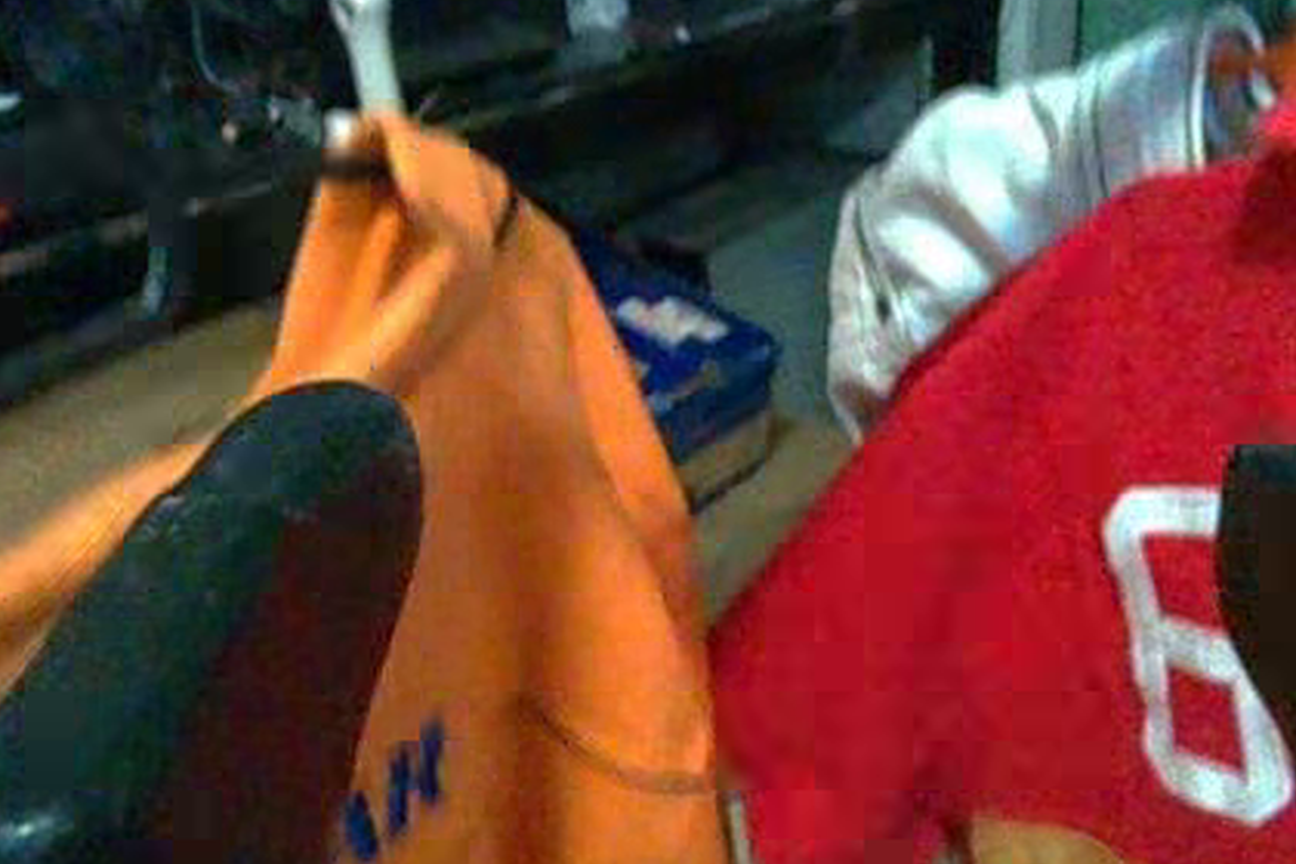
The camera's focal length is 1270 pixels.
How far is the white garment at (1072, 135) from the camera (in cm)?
38.7
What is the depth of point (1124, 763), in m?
0.35
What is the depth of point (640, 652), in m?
0.39
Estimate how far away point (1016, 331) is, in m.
0.35
